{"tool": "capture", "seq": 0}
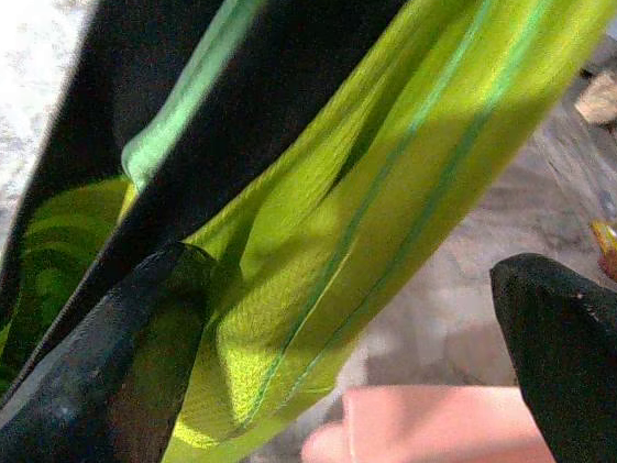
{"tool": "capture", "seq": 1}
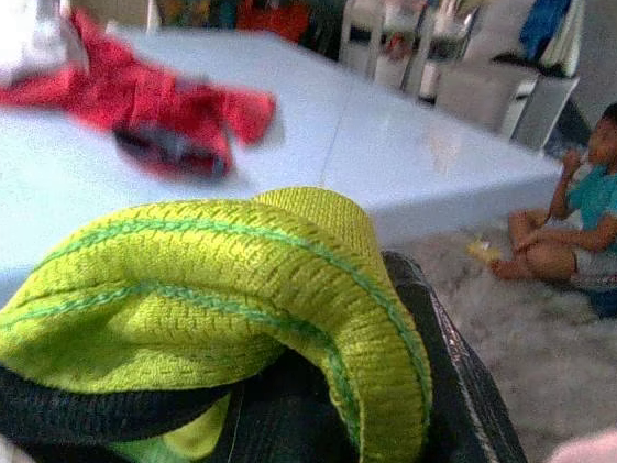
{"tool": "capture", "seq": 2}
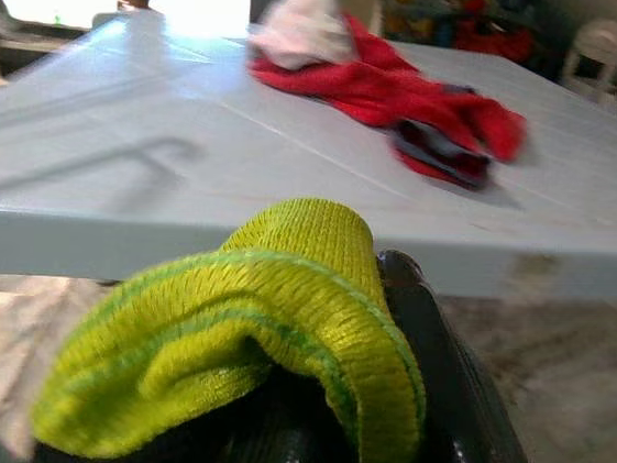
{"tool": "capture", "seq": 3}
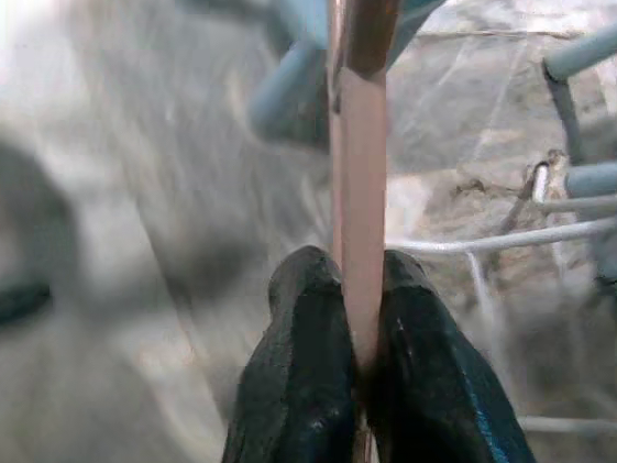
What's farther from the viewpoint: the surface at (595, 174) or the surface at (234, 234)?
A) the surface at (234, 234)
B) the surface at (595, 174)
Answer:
B) the surface at (595, 174)
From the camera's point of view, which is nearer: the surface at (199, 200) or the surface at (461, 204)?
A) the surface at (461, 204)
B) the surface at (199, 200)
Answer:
B) the surface at (199, 200)
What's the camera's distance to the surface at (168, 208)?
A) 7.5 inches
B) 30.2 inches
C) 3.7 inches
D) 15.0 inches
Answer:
B) 30.2 inches
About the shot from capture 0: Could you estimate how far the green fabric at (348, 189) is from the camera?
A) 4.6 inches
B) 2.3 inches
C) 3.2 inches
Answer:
C) 3.2 inches
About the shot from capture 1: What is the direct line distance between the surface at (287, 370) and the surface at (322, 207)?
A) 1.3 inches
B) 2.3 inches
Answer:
A) 1.3 inches
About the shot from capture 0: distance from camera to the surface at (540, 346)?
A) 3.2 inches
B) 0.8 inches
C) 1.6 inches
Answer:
A) 3.2 inches
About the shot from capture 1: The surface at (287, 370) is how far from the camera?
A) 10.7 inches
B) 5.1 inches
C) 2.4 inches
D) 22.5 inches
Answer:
C) 2.4 inches
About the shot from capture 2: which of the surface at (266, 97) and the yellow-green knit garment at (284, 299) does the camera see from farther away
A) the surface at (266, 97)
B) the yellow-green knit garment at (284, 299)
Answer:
A) the surface at (266, 97)
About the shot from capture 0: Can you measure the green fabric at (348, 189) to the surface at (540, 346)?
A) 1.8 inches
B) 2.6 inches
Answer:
A) 1.8 inches
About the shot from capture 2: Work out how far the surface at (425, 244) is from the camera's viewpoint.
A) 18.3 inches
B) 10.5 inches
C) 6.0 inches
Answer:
B) 10.5 inches
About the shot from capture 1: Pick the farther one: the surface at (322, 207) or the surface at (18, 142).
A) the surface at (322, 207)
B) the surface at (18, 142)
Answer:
B) the surface at (18, 142)
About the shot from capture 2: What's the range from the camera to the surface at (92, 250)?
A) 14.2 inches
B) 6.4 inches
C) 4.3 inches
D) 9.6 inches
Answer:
D) 9.6 inches
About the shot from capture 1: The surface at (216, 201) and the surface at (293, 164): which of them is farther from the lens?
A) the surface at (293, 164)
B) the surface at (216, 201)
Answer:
A) the surface at (293, 164)
